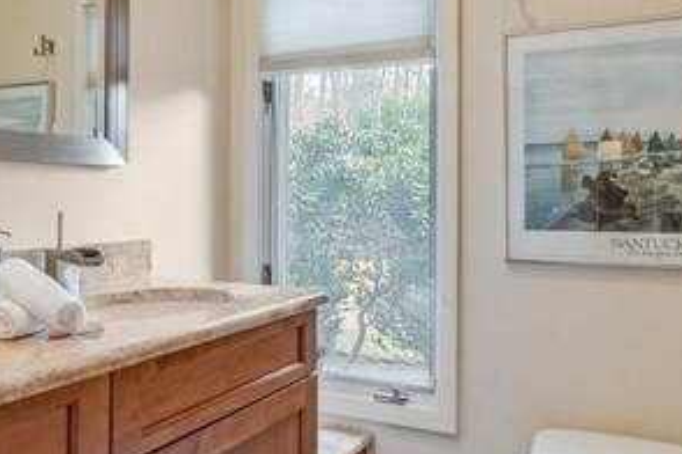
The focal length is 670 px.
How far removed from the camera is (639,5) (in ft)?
5.47

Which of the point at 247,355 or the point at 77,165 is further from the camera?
the point at 77,165

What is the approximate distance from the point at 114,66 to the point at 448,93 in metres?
0.91

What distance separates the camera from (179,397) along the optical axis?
1.18 meters

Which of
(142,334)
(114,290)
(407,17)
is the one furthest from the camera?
(407,17)

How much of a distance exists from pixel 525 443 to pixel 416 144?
889 millimetres

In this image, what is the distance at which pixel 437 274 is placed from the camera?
1952mm

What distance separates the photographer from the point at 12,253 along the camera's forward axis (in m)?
1.50

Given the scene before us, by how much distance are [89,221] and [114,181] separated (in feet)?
0.44

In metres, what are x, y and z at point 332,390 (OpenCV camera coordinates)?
(-0.03, 0.51, 2.14)

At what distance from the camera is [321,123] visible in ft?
7.10

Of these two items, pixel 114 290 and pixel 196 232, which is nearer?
pixel 114 290

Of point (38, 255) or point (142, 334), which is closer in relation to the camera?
point (142, 334)

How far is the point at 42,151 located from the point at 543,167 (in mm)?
1249

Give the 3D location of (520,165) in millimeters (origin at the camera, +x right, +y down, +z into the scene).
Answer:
(483, -168, 1803)

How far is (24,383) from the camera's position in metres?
0.88

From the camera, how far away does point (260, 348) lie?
142 cm

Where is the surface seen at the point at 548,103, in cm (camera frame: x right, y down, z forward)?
(55, -33, 177)

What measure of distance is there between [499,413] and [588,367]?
27 centimetres

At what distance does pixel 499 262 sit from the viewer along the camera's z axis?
6.09 ft

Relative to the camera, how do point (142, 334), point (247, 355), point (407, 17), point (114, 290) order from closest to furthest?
point (142, 334) → point (247, 355) → point (114, 290) → point (407, 17)

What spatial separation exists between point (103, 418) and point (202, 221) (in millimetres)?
1144

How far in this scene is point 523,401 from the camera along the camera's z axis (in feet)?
6.02
